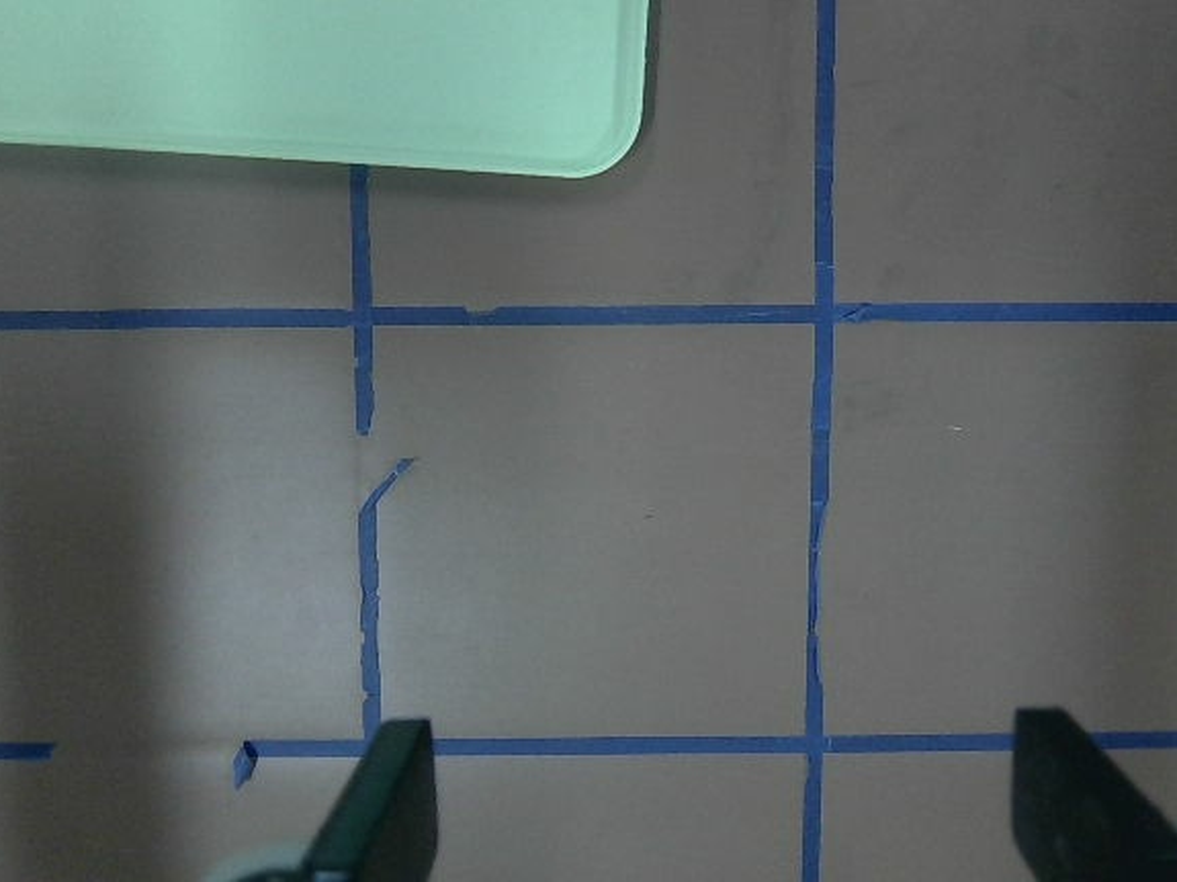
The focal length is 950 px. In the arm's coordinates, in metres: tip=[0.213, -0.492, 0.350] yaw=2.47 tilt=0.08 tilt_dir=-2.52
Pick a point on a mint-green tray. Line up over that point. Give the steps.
Mint-green tray: pixel (445, 33)
Spot straight below the gripper: (662, 484)
Offset right in the picture ≈ -0.103 m
Offset up in the picture ≈ 0.231 m
Picture right, in the arm's axes = (cos(yaw), sin(yaw)) = (cos(2.47), sin(2.47)) = (-0.783, 0.622)
Picture up, in the arm's axes = (-sin(yaw), cos(yaw)) = (-0.622, -0.783)
Move = offset right × picture right + offset up × picture up = -0.103 × (-0.783, 0.622) + 0.231 × (-0.622, -0.783) = (-0.063, -0.245) m
New position = tip + move = (0.213, -0.492) + (-0.063, -0.245) = (0.150, -0.737) m
Length of the move = √((-0.063)² + (-0.245)²) = 0.253 m
Lined up to begin with (within 0.02 m)? 0.253 ≥ 0.02, so no
